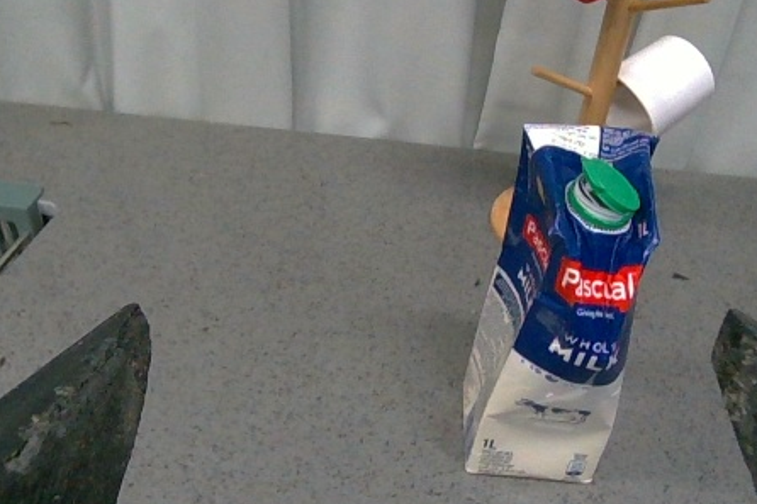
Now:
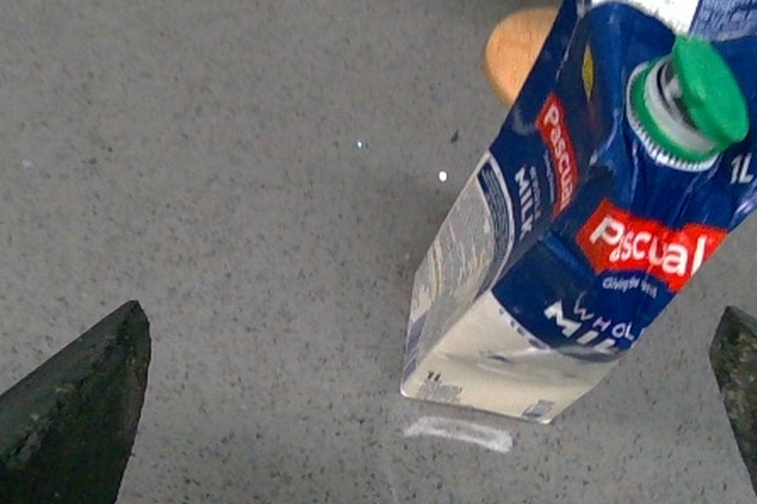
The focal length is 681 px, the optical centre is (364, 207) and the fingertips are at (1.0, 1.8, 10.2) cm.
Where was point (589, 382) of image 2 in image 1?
[604, 421]
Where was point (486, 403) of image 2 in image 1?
[534, 466]
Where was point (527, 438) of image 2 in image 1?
[574, 496]
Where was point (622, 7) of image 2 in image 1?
[551, 149]
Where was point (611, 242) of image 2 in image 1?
[574, 282]
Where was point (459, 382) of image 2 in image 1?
[508, 447]
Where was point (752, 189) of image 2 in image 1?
[650, 238]
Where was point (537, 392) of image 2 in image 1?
[570, 445]
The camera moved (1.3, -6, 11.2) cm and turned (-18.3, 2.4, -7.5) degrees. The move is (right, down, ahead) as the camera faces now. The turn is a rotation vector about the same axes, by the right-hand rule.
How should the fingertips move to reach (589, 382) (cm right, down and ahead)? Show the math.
Same point in image 1: (604, 421)
Lens distortion: small
Without the rotation = (604, 421) rotated by (18.3, -2.4, 7.5) degrees = (547, 222)
Disparity in y = 222 - 382 = -160 px
Pixels from centre = 222 - 207 = 15 px
Depth = (focal length · move down - pixels from centre · move ahead) / disparity = (681 · (-6) - 15 · 11.2) / (-160) = (-4086 - 168) / (-160) = -4254 / (-160) = 26.6 cm
Right of the camera = (x - centre x) · depth / focal length = (589 - 364) · 26.6 / 681 = 8.8 cm
Down from the camera = (y - centre y) · depth / focal length = (382 - 207) · 26.6 / 681 = 6.8 cm
From the fingertips = (right, down, depth) - fingertips = (8.8, 6.8, 26.6) - (1.0, 1.8, 10.2) = (7.8, 5.0, 16.4) cm
Would closing now pinch that exact spot? no
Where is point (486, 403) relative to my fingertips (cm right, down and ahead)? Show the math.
Same point in image 1: (534, 466)
Lens distortion: small
Without the rotation = (534, 466) rotated by (18.3, -2.4, 7.5) degrees = (475, 253)
Disparity in y = 253 - 403 = -150 px
Pixels from centre = 253 - 207 = 46 px
Depth = (focal length · move down - pixels from centre · move ahead) / disparity = (681 · (-6) - 46 · 11.2) / (-150) = (-4086 - 515.2) / (-150) = -4601.2 / (-150) = 30.7 cm
Right of the camera = (x - centre x) · depth / focal length = (486 - 364) · 30.7 / 681 = 5.5 cm
Down from the camera = (y - centre y) · depth / focal length = (403 - 207) · 30.7 / 681 = 8.8 cm
From the fingertips = (right, down, depth) - fingertips = (5.5, 8.8, 30.7) - (1.0, 1.8, 10.2) = (4.5, 7.0, 20.5) cm
Would closing now pinch that exact spot? no
